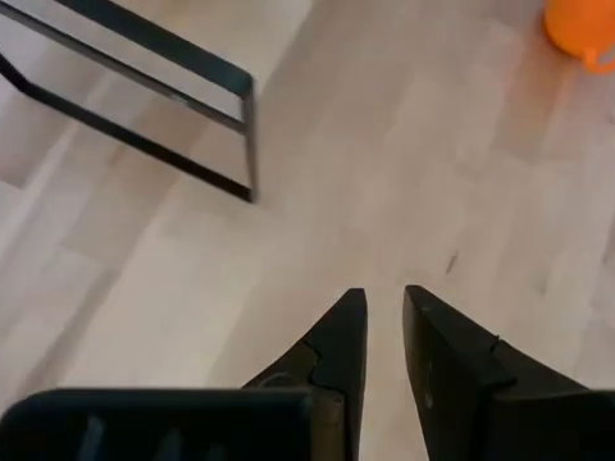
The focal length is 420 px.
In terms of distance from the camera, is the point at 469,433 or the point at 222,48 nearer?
the point at 469,433

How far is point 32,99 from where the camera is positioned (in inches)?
13.02

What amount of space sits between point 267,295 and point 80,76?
22.8 cm

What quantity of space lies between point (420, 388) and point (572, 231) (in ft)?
1.237

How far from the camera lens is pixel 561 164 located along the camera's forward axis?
0.388 meters

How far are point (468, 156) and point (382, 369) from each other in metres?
0.206

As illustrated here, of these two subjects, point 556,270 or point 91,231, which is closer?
point 91,231

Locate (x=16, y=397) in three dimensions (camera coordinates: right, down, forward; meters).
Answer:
(-0.193, 0.111, 0.287)

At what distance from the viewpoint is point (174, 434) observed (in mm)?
36

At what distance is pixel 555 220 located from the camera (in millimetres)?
374

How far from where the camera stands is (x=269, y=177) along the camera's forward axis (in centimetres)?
34.4

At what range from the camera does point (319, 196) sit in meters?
0.347

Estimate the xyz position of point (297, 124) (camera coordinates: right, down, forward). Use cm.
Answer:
(-0.7, -9.0, 35.8)

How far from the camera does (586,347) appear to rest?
35.0cm

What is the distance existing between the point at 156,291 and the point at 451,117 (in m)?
0.297

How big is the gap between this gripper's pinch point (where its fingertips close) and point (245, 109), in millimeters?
110

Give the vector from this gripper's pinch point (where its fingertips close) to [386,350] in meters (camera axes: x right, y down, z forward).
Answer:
(0.045, 0.075, 0.218)

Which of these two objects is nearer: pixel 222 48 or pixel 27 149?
pixel 27 149

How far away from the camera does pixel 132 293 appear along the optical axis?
1.018 ft

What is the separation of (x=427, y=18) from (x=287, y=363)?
424 mm

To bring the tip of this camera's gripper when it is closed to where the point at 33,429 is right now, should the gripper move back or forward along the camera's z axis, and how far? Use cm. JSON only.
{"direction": "back", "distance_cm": 7.1}

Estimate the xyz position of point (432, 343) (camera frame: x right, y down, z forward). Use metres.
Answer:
(0.022, 0.020, 0.071)

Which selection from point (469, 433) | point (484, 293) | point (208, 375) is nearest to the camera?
point (469, 433)

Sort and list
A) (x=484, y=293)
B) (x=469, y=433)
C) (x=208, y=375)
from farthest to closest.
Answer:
(x=484, y=293) > (x=208, y=375) > (x=469, y=433)

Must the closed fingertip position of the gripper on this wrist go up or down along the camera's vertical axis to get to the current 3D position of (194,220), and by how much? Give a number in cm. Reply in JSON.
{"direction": "up", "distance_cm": 2.8}

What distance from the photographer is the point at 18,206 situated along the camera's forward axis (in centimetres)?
31.2

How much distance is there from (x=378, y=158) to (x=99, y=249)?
233mm
